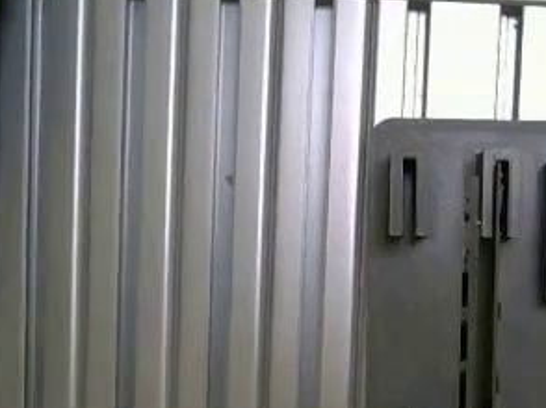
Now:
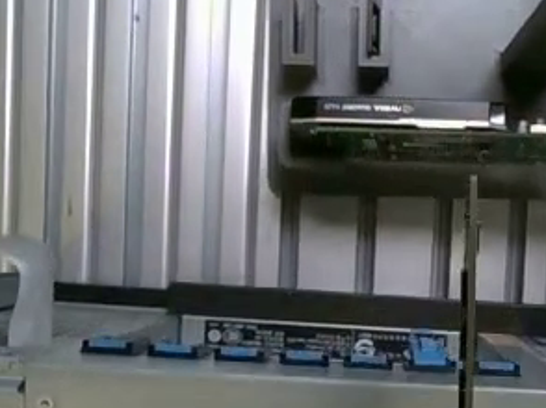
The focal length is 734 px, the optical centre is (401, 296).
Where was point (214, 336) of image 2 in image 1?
out of view
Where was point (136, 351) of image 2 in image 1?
out of view
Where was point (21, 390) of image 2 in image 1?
out of view
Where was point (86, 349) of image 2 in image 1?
out of view
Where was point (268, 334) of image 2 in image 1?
out of view
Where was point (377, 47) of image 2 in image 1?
out of view
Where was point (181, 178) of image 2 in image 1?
out of view
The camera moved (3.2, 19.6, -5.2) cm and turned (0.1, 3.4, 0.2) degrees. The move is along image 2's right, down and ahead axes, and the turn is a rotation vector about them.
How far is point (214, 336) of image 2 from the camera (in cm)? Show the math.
Match in image 1: out of view, so can't triangulate
Depth by eye ≈ 35.9 cm
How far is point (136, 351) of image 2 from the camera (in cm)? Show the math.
Match in image 1: out of view, so can't triangulate
Depth by eye ≈ 22.8 cm
